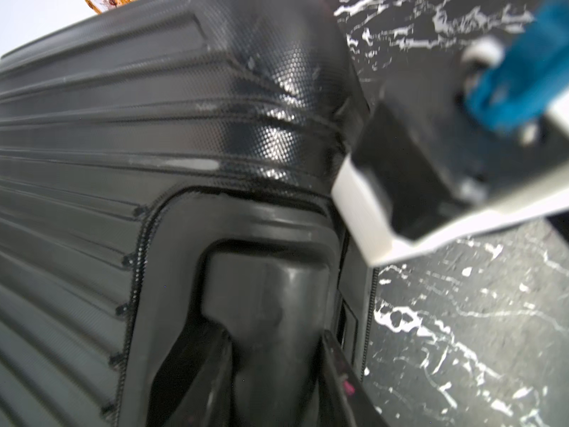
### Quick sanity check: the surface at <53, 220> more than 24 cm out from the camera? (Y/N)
N.

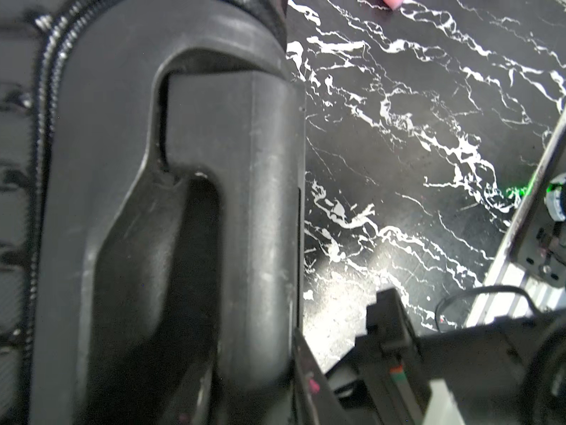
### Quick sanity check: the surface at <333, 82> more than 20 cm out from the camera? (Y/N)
Y.

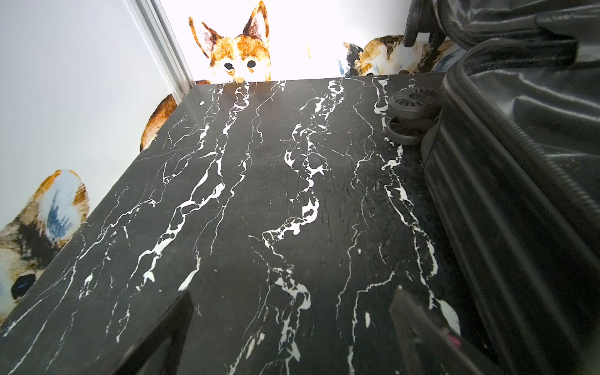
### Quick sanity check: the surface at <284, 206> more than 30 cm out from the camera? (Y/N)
N.

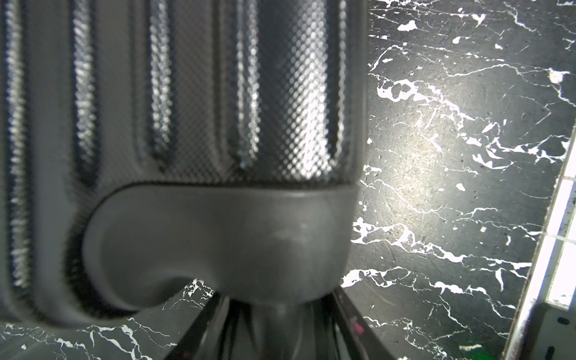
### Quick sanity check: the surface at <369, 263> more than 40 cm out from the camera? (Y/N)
N.

